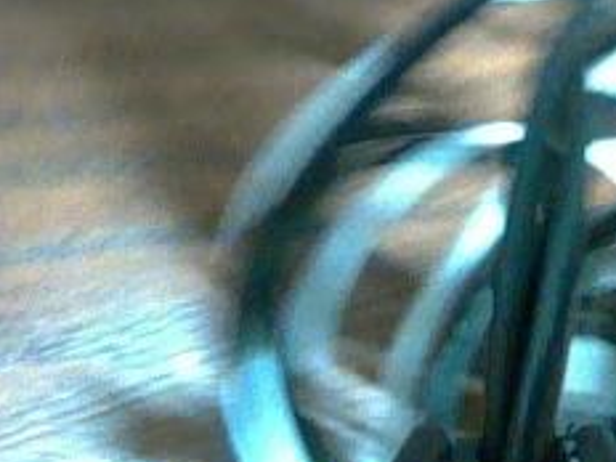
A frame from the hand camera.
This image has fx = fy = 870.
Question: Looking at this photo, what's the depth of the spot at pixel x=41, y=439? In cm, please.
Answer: about 17.8 centimeters

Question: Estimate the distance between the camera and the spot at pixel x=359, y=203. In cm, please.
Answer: about 18.9 centimeters

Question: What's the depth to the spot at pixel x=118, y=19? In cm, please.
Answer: about 17.6 centimeters

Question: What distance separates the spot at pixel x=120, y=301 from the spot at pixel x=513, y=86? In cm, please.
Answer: about 9.5 centimeters

